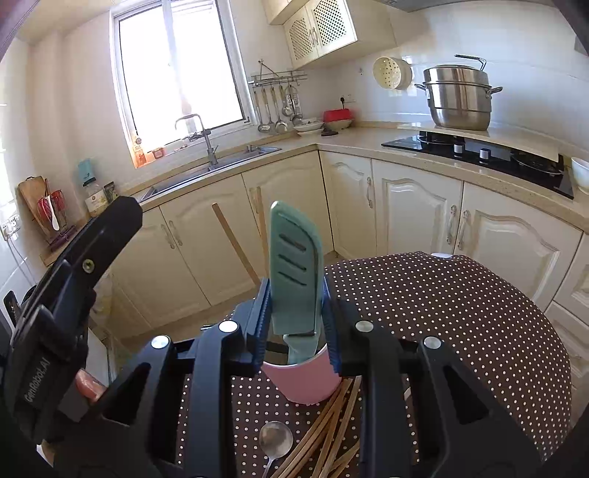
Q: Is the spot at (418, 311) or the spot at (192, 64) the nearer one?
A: The spot at (418, 311), it seems.
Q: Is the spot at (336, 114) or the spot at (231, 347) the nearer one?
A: The spot at (231, 347), it seems.
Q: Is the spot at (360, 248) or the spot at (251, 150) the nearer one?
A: The spot at (360, 248), it seems.
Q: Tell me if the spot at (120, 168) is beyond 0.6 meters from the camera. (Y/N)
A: Y.
